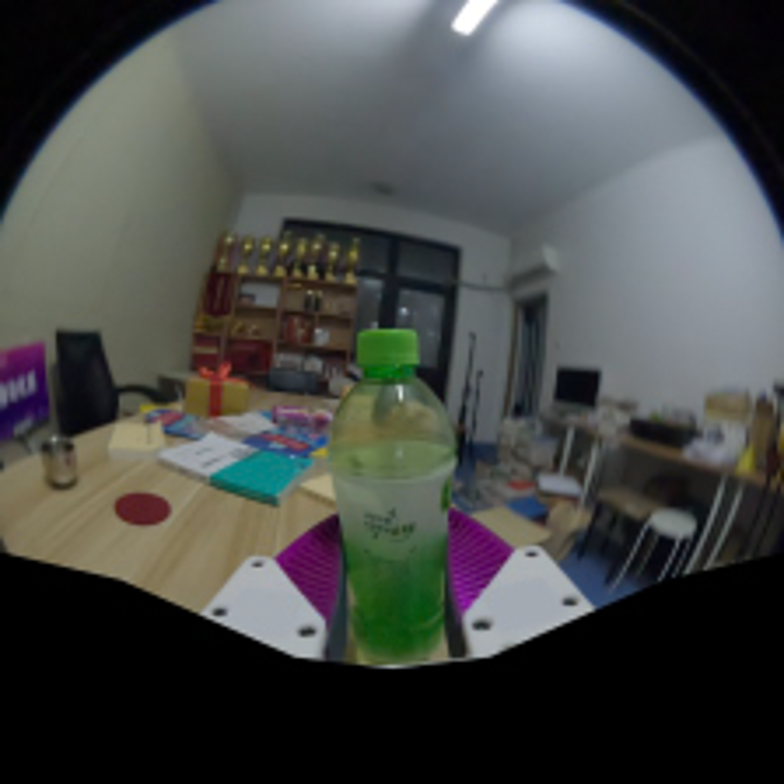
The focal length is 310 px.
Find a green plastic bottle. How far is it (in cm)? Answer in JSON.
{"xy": [393, 491], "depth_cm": 9.6}
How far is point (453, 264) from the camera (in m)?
3.736
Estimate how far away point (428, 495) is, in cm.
10.0
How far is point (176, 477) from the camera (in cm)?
38.7
